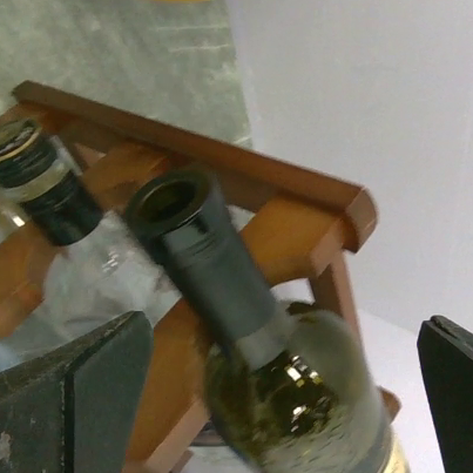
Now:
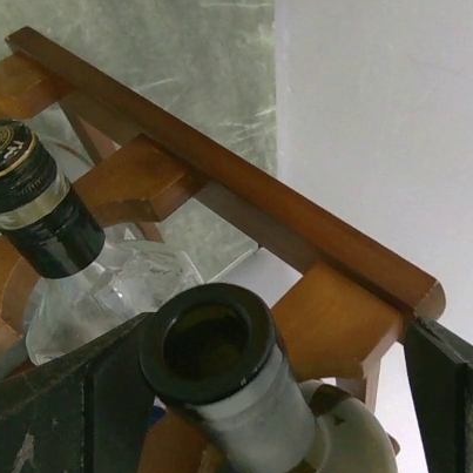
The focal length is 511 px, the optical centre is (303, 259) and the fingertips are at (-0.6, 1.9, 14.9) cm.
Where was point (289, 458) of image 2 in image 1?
[256, 320]
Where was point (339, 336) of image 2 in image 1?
[292, 243]
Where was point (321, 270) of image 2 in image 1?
[273, 202]
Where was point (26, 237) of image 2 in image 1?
[38, 207]
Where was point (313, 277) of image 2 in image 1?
[268, 208]
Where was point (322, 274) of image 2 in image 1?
[274, 204]
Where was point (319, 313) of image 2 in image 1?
[274, 231]
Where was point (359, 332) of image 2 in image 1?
[306, 237]
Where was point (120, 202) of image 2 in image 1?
[111, 188]
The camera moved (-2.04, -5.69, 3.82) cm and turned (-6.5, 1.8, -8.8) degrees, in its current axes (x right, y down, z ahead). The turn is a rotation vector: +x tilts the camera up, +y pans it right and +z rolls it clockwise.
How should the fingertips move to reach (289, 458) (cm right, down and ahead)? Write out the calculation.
Same point in image 1: (256, 320)
Lens distortion: small
Without the rotation = (256, 320) rotated by (6.5, -1.8, 8.8) degrees = (236, 253)
Disparity in y = 253 - 458 = -205 px
Pixels from centre = 253 - 259 = -6 px
Depth = (focal length * move down - pixels from centre * move ahead) / disparity = (511 * (-5.69) - (-6) * 3.82) / (-205) = (-2907.59 - (-22.92)) / (-205) = -2884.67 / (-205) = 14.1 cm
Right of the camera = (x - centre x) * depth / focal length = (289 - 303) * 14.1 / 511 = -0.4 cm
Down from the camera = (y - centre y) * depth / focal length = (458 - 259) * 14.1 / 511 = 5.5 cm
From the fingertips = (right, down, depth) - fingertips = (-0.4, 5.5, 14.1) - (-0.6, 1.9, 14.9) = (0.2, 3.6, -0.8) cm
Would closing now pinch that exact spot? maybe
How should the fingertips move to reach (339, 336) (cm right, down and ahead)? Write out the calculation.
Same point in image 1: (292, 243)
Lens distortion: small
Without the rotation = (292, 243) rotated by (6.5, -1.8, 8.8) degrees = (283, 182)
Disparity in y = 182 - 336 = -154 px
Pixels from centre = 182 - 259 = -77 px
Depth = (focal length * move down - pixels from centre * move ahead) / disparity = (511 * (-5.69) - (-77) * 3.82) / (-154) = (-2907.59 - (-294.14)) / (-154) = -2613.45 / (-154) = 17.0 cm
Right of the camera = (x - centre x) * depth / focal length = (339 - 303) * 17.0 / 511 = 1.2 cm
Down from the camera = (y - centre y) * depth / focal length = (336 - 259) * 17.0 / 511 = 2.6 cm
From the fingertips = (right, down, depth) - fingertips = (1.2, 2.6, 17.0) - (-0.6, 1.9, 14.9) = (1.8, 0.7, 2.1) cm
Would closing now pinch that exact spot? no
